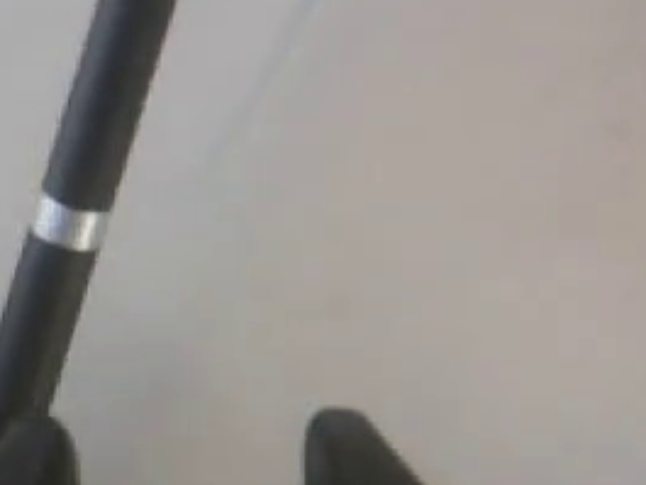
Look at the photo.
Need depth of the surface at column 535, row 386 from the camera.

about 210 millimeters

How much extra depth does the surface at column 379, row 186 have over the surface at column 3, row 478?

about 90 millimeters

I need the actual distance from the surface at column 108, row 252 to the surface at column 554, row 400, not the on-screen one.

about 80 millimeters

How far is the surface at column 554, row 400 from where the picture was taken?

about 212 millimeters

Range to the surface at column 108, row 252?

about 193 millimeters

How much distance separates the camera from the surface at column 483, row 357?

about 207 millimeters

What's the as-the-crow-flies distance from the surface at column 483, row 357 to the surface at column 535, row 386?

about 11 millimeters

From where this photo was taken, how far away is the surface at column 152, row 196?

about 189 millimeters

